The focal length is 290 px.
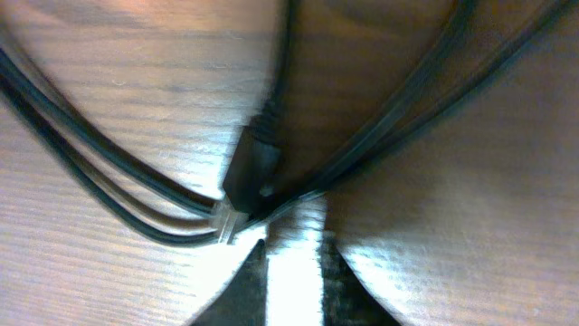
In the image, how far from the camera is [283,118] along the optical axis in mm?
84

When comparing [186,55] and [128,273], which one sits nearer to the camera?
[186,55]

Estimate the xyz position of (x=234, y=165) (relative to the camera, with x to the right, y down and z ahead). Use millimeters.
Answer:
(-16, 1, 90)

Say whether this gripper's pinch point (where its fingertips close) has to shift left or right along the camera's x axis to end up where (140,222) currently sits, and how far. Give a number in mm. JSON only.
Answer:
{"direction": "left", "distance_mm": 53}

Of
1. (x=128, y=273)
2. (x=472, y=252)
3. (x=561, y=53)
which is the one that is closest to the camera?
(x=561, y=53)

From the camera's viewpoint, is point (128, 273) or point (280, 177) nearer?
point (280, 177)

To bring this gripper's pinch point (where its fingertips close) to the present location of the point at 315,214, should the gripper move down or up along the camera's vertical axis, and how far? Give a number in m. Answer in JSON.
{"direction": "up", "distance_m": 0.018}

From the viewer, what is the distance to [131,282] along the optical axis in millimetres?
118

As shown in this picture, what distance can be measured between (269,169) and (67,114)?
71 millimetres

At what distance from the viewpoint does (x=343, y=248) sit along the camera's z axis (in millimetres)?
95

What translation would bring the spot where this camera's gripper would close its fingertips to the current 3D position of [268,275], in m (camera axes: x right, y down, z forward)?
(-0.006, 0.006, 0.009)

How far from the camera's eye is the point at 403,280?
0.10 metres

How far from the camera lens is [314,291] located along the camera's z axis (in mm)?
103

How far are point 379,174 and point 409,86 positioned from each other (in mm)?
25

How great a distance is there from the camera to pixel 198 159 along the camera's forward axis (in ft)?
0.31

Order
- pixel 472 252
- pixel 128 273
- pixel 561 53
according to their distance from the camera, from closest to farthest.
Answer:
1. pixel 561 53
2. pixel 472 252
3. pixel 128 273

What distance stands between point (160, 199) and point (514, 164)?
10.8 centimetres

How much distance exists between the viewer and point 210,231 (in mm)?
102

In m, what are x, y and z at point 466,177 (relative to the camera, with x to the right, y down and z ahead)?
(0.050, 0.004, 0.081)

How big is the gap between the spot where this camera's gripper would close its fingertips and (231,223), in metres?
0.02

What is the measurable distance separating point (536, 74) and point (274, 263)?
0.300 feet

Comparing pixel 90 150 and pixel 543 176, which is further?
pixel 90 150

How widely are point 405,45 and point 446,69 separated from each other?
0.01 metres

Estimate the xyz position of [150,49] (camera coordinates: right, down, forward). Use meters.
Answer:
(-0.040, -0.033, 0.085)

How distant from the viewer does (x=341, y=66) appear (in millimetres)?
77

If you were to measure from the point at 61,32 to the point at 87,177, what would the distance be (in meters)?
0.05

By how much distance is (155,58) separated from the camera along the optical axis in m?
0.09
